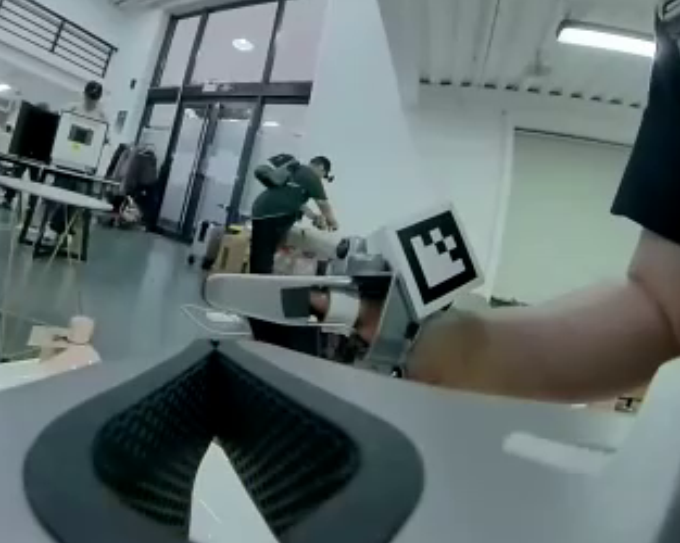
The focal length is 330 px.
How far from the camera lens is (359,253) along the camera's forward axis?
0.27 m

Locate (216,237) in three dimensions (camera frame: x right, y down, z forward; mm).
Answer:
(-1390, -355, 3583)

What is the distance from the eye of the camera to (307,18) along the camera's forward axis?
4076 mm

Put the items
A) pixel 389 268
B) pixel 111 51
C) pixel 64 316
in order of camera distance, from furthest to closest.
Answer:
pixel 111 51
pixel 64 316
pixel 389 268

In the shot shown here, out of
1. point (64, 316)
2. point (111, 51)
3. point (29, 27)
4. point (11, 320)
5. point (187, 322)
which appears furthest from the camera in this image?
point (111, 51)

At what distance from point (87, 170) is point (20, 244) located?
2.973ft

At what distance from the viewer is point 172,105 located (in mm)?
4618

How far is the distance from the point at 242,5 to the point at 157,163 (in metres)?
3.23

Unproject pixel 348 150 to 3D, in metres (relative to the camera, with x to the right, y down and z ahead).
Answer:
(0.153, -1.373, 3.750)

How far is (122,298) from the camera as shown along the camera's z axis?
6.182 feet

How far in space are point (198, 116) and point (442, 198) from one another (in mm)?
3852

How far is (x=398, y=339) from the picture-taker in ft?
0.78

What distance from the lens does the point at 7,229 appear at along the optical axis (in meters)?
2.02

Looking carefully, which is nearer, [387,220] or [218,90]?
[387,220]

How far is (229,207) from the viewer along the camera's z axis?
4.47 metres

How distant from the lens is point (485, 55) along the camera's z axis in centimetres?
271.3

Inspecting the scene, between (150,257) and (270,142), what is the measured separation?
93.18 inches

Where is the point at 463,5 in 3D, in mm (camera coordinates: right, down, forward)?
(1103, -1862, 2064)

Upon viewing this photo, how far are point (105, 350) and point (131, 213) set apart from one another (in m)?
4.12

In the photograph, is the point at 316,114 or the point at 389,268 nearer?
the point at 389,268

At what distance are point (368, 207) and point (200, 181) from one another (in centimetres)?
265.9

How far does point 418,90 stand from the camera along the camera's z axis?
10.717 feet
